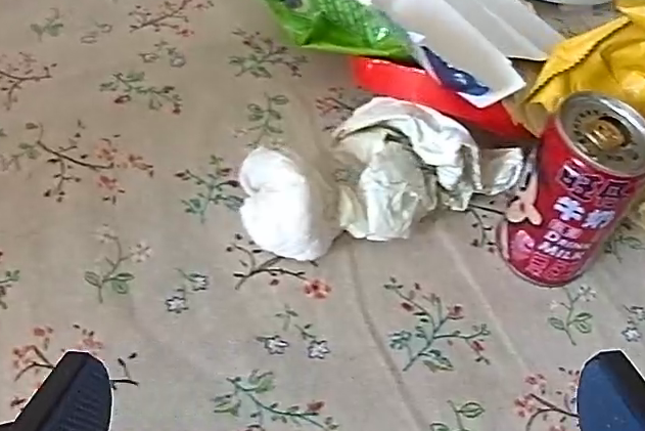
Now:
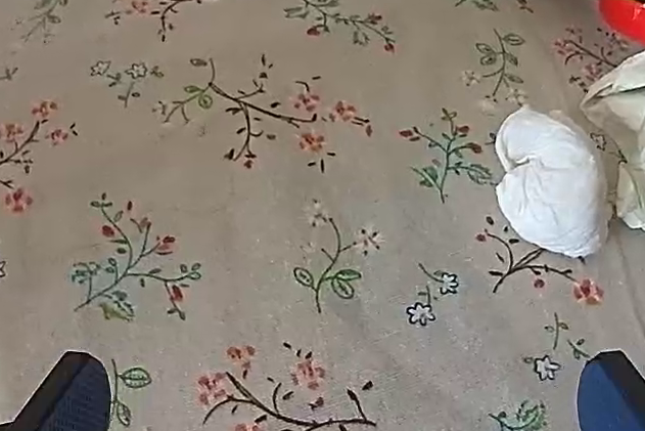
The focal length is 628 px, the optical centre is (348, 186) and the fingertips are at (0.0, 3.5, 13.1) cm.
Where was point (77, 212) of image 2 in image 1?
out of view
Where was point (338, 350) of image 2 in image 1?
[113, 330]
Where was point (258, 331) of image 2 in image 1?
[56, 316]
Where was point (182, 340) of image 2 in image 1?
[3, 323]
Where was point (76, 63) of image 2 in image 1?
out of view
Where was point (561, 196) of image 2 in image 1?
[281, 211]
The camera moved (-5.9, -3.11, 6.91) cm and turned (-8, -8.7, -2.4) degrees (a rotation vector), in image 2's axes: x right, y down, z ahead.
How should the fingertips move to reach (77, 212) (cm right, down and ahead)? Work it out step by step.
Same point in image 1: out of view, so can't triangulate
Estimated depth ≈ 21.6 cm
Right of the camera ≈ -10.0 cm
Down from the camera ≈ 1.0 cm
Offset = (right, down, depth) − fingertips = (-10.0, 1.0, 21.6) − (0.0, 3.5, 13.1) = (-10.0, -2.5, 8.5) cm
Between the fingers? no
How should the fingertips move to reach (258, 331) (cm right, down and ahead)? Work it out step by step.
Same point in image 1: (56, 316)
Lens distortion: too large to triangulate
Estimated depth ≈ 19.9 cm
Right of the camera ≈ -3.0 cm
Down from the camera ≈ 4.7 cm
Offset = (right, down, depth) − fingertips = (-3.0, 4.7, 19.9) − (0.0, 3.5, 13.1) = (-3.0, 1.2, 6.8) cm
Between the fingers? no
